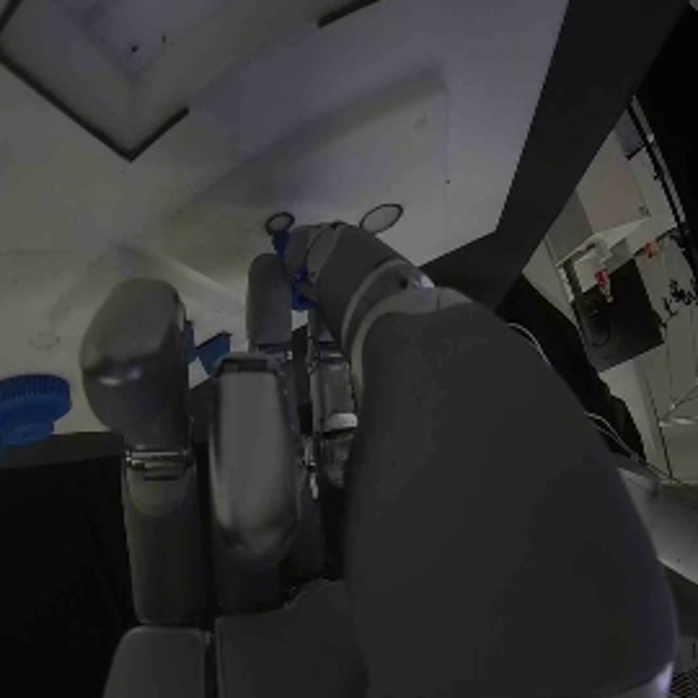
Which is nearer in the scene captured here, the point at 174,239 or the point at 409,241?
the point at 174,239

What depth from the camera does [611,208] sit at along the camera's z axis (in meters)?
1.149

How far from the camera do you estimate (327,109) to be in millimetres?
100

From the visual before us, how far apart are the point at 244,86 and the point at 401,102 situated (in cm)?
4.9

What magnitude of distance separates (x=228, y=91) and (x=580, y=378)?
4.597ft

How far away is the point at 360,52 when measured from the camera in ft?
0.275

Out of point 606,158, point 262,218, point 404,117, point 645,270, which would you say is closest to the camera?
point 404,117

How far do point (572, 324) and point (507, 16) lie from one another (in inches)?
57.70

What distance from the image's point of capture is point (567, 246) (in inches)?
50.87

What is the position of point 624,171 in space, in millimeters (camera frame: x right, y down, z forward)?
(1201, -658, 1162)

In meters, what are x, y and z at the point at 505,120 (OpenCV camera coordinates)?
(0.066, -0.081, 0.129)

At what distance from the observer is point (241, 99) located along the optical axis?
87mm

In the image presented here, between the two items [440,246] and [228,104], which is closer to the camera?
[228,104]

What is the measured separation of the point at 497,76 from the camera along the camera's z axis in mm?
104

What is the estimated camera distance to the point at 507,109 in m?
0.122

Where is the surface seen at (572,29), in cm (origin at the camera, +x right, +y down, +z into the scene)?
(7.6, -9.4, 8.8)

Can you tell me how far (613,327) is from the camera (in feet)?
4.201

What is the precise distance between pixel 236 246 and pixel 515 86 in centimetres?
12.3

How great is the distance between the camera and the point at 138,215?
108 millimetres

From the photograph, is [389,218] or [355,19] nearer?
[355,19]

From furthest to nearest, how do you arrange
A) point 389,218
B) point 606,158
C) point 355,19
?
point 606,158
point 389,218
point 355,19

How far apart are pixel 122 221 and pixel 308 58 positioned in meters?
0.077

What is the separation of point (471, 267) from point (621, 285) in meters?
1.424
